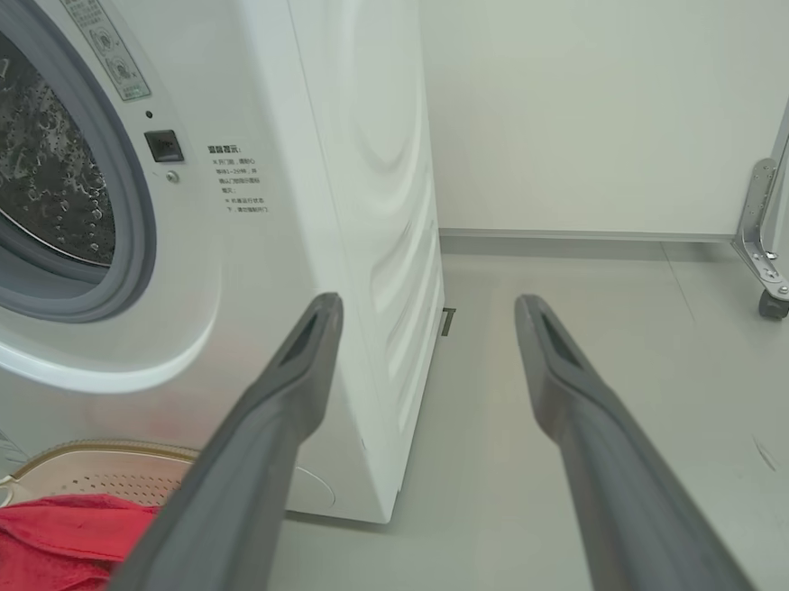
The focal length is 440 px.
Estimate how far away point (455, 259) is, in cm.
103.0
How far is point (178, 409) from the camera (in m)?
0.428
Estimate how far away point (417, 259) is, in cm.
62.0
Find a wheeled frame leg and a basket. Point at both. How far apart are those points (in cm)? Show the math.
Wheeled frame leg: pixel (778, 295), depth ~ 71.1 cm
Basket: pixel (129, 470), depth ~ 49.5 cm
Gap across the image ~ 95.4 cm
Depth gap = 71.1 - 49.5 = 21.6 cm
Distance = sqrt(gap across the image**2 + depth gap**2) = sqrt(95.4**2 + 21.6**2) = 97.8 cm
